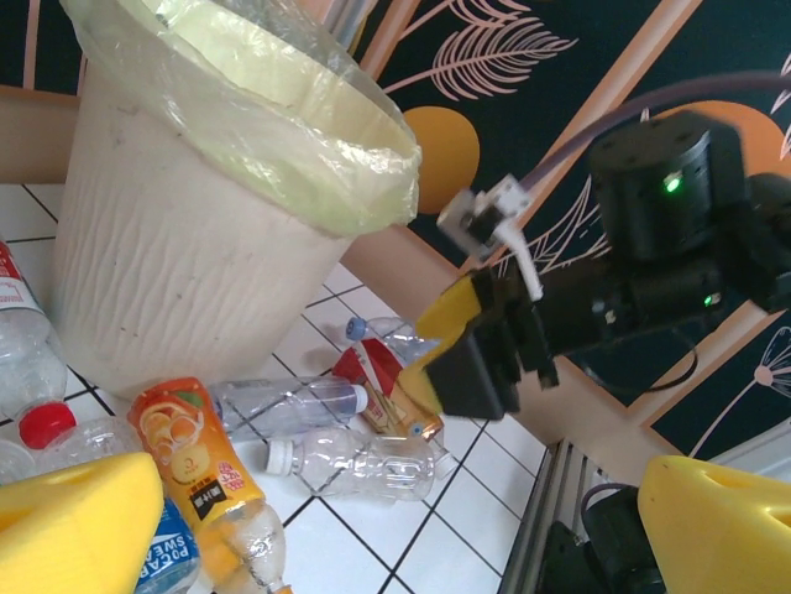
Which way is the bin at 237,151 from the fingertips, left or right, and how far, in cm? 9.8 cm left or so.
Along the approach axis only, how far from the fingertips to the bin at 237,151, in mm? 240 mm more.
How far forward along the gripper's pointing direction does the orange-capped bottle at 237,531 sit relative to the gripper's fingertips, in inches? About 6.6 in, forward only.
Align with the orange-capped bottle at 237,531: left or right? Going by the photo, left.
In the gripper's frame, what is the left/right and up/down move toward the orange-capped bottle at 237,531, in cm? It's 11.4 cm left and 23.1 cm down in the gripper's frame.
